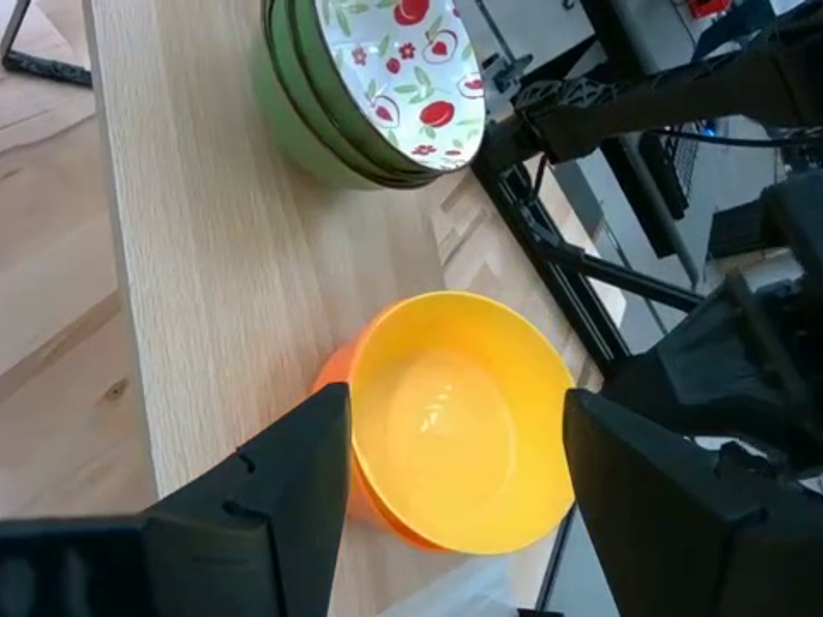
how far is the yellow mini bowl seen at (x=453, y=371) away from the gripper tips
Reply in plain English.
188 millimetres.
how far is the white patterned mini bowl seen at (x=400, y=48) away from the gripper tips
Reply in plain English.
248 millimetres.
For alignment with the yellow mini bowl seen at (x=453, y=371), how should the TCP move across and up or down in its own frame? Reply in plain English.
You'd move 10 millimetres to the right and 74 millimetres down.
